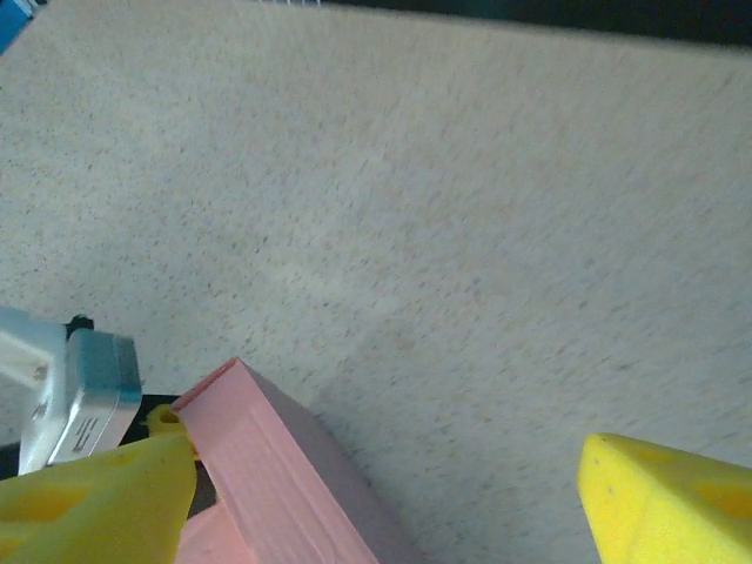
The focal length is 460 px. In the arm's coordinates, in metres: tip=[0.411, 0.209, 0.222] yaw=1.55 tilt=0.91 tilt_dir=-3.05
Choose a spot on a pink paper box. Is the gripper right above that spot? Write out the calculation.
Pink paper box: pixel (296, 504)
Going straight down, the gripper lands at: (435, 487)
Offset right in the image ~ -0.050 m
Offset up in the image ~ -0.009 m
Image right, in the arm's axes = (cos(yaw), sin(yaw)) = (cos(1.55), sin(1.55)) = (0.021, 1.000)
Image up, in the arm's axes = (-sin(yaw), cos(yaw)) = (-1.000, 0.021)
Move = offset right * image right + offset up * image up = -0.050 * (0.021, 1.000) + (-0.009) * (-1.000, 0.021) = (0.008, -0.050) m
Target = tip + move = (0.411, 0.209) + (0.008, -0.050) = (0.419, 0.159) m
Length of the move = sqrt(0.008**2 + (-0.050)**2) = 0.051 m
Lined up (within 0.02 m)? 0.051 >= 0.02, so no
